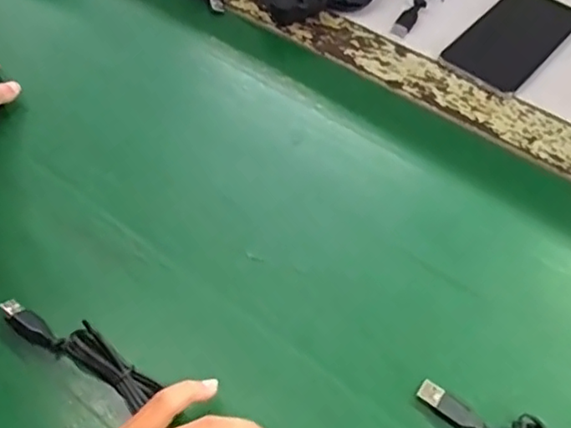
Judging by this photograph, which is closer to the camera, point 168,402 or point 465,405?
point 168,402

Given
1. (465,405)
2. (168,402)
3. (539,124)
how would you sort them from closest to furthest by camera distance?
(168,402) → (465,405) → (539,124)

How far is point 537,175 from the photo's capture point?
47.5cm

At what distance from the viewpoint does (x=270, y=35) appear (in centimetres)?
54.9

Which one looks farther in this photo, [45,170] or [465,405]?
[45,170]

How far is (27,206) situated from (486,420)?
378 millimetres

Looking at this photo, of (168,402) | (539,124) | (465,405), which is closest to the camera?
(168,402)

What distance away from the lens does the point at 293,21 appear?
536 millimetres

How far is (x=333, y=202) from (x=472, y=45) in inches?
8.38

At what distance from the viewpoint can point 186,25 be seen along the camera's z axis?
21.77 inches

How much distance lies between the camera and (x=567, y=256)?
1.422 ft

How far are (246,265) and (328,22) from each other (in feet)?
0.828

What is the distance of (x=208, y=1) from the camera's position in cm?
54.6

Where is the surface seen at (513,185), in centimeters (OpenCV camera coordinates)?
(16.8, -2.1, 46.8)

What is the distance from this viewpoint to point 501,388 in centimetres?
37.5

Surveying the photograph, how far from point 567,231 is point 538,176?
0.161 feet

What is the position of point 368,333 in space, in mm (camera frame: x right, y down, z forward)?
(51, 75, 393)

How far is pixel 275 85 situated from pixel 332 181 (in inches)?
4.37

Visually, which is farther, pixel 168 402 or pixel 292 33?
pixel 292 33

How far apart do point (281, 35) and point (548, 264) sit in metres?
0.287

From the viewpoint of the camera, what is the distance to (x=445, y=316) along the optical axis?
1.308 ft

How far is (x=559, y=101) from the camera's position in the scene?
508mm

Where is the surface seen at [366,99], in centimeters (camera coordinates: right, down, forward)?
(6.6, -9.5, 50.7)
